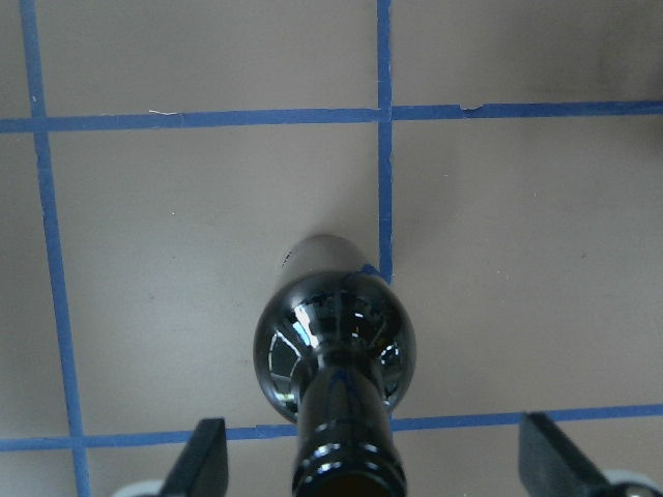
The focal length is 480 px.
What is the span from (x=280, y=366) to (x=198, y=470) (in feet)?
0.272

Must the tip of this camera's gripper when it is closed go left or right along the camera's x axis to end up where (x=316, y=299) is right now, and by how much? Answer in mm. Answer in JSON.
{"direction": "left", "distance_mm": 20}

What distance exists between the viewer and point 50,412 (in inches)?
14.32

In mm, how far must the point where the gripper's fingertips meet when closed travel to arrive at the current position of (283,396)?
51

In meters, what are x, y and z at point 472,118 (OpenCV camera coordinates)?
(0.097, -0.091, 0.344)

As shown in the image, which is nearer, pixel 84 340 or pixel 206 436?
pixel 206 436

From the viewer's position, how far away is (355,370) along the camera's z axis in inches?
6.57

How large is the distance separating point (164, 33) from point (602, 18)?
0.307 meters

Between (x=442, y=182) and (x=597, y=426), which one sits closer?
(x=442, y=182)

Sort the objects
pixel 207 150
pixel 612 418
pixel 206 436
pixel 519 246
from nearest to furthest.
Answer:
pixel 206 436 < pixel 207 150 < pixel 519 246 < pixel 612 418

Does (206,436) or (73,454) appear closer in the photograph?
(206,436)

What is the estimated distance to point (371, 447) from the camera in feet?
0.387

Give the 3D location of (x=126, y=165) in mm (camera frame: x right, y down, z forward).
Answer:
(-149, -57, 337)

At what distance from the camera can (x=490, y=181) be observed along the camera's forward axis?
1.156 ft

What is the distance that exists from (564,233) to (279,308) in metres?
0.252

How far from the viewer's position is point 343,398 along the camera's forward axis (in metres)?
0.143

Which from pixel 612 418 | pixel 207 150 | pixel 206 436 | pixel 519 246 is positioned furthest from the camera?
pixel 612 418

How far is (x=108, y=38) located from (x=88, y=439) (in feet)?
0.972

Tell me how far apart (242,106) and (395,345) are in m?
0.214

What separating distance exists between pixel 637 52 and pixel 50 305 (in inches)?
18.32

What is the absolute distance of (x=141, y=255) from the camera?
348 millimetres

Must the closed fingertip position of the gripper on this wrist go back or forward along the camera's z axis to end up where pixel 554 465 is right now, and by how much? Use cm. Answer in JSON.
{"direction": "back", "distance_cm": 3.8}

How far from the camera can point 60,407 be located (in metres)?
0.363

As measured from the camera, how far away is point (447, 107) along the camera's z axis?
342mm

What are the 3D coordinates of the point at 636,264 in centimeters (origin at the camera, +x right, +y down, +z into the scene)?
(23.1, 1.5, 36.8)

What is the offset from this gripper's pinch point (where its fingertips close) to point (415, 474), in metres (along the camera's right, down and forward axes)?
(0.052, 0.126, 0.227)

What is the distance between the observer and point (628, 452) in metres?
0.393
